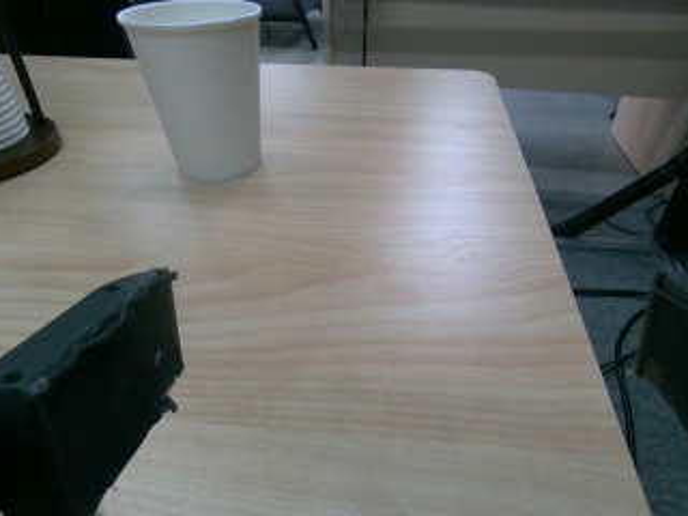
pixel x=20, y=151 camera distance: 30.5 cm.
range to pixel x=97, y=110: 39.8 cm.
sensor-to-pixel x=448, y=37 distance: 141.0 cm.
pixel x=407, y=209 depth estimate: 26.3 cm.
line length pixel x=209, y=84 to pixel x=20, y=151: 14.6 cm.
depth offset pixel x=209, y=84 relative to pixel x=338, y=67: -23.8 cm.
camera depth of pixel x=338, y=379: 16.9 cm.
